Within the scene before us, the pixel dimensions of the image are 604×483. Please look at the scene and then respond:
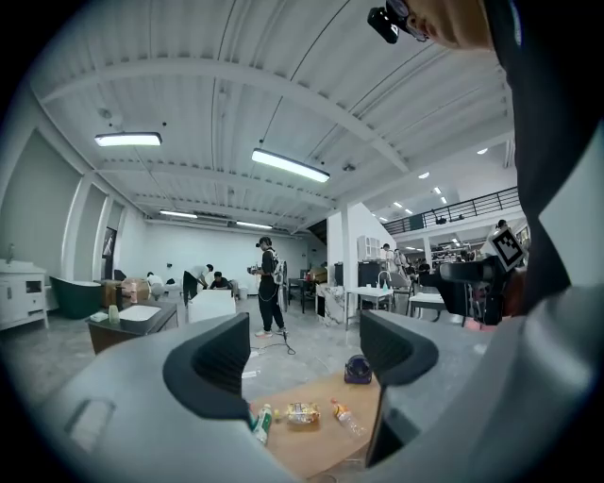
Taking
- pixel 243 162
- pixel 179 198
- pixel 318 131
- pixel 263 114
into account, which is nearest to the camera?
pixel 263 114

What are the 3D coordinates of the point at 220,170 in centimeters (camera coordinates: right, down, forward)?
(-156.5, -138.2, 227.4)

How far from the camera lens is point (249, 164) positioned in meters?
2.199

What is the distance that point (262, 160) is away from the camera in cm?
168.7

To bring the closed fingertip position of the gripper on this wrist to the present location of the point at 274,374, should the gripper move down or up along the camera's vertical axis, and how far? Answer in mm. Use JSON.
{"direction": "down", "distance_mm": 1353}

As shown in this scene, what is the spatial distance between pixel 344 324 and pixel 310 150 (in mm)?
3263

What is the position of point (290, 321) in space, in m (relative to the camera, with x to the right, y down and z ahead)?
(-0.304, 1.692, 2.891)

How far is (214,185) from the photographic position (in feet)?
9.004

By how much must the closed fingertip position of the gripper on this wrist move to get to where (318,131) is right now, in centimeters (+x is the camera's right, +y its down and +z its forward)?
(17.8, -151.0, 145.2)

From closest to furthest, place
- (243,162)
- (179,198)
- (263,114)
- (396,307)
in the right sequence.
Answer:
(263,114), (243,162), (396,307), (179,198)

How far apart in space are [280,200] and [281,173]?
3.679 feet

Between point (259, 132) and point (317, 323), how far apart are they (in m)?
3.512

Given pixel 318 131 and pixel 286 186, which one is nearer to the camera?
pixel 318 131

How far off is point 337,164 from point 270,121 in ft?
4.163

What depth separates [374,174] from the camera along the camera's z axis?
235.4 cm

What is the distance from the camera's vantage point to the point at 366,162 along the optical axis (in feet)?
6.815

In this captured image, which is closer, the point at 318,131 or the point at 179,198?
the point at 318,131

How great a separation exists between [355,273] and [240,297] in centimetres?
396.3

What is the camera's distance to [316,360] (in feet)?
4.875

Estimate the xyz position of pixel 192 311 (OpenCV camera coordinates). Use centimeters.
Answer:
(-165.8, 100.6, 167.7)

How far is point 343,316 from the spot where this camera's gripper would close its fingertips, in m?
3.172

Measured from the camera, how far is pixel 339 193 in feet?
10.511

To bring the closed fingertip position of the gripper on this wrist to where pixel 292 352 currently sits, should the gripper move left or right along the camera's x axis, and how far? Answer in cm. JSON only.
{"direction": "left", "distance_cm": 17.3}

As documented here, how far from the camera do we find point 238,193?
317.1 cm

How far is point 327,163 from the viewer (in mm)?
2193

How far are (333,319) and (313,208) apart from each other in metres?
2.937

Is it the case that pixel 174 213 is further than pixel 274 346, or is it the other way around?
pixel 174 213
